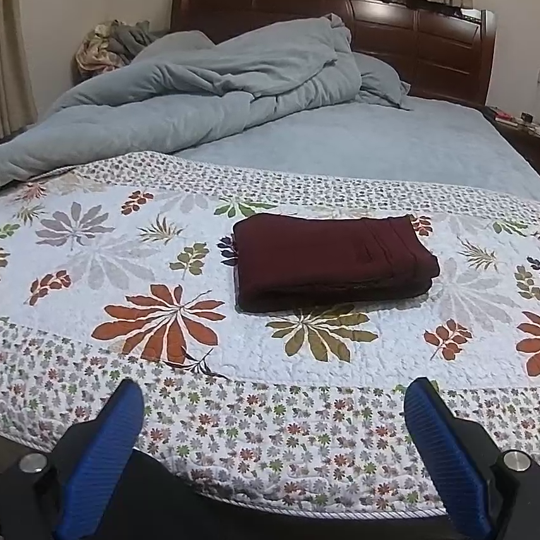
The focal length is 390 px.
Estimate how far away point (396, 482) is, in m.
0.356
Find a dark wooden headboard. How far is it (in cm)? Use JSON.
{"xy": [426, 38], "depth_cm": 170.0}
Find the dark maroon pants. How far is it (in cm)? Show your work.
Position in the image: (331, 262)
Edges: (233, 265), (425, 248)
Span in pixels = √((425 − 233)² + (265 − 248)²) = 193 px
True span ≈ 30.7 cm
Depth = focal length × true span / span in pixels = 390 × 30.7 / 193 = 62.0 cm
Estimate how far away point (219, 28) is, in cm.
183.4
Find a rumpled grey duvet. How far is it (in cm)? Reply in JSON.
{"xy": [180, 95], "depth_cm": 117.4}
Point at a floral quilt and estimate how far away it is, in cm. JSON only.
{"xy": [174, 354], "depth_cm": 46.0}
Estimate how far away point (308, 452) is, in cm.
38.0
